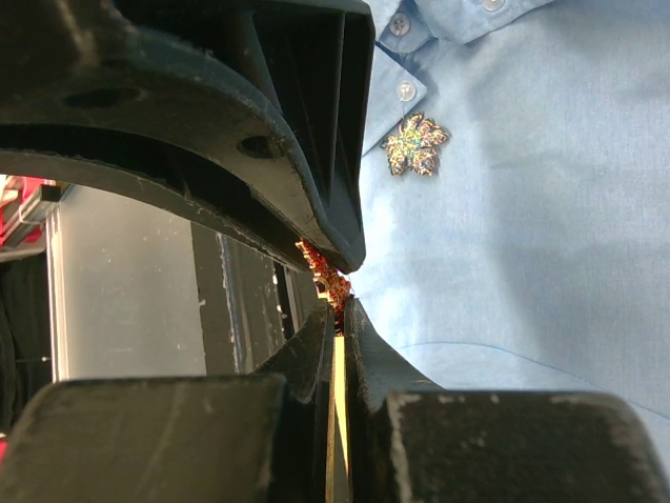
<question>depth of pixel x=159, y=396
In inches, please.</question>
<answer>Its depth is about 1.3 in.</answer>
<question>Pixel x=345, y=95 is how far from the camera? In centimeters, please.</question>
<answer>I'd say 12.2 cm.</answer>
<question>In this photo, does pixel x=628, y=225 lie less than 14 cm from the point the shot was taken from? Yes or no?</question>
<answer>No.</answer>
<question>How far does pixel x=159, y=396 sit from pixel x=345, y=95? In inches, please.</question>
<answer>Approximately 4.2 in.</answer>
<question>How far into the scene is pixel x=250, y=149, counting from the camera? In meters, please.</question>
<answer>Approximately 0.078 m.</answer>
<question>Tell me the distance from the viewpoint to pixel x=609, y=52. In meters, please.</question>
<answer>Somewhere near 0.184 m.</answer>
